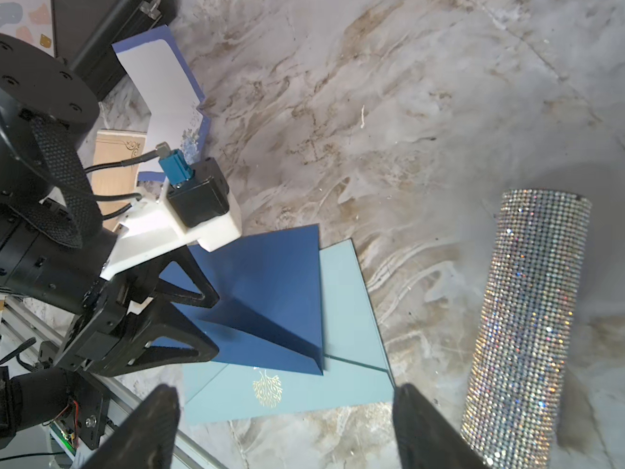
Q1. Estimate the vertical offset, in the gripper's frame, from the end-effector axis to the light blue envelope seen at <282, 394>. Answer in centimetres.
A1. down by 15.8

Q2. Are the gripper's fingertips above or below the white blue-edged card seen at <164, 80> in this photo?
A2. below

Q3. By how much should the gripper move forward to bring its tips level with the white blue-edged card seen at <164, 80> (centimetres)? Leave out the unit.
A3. 33.0

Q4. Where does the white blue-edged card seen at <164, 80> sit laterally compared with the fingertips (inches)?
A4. left by 5.7

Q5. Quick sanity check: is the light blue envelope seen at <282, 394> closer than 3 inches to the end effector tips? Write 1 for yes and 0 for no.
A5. 0

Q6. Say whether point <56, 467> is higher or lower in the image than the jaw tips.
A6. lower

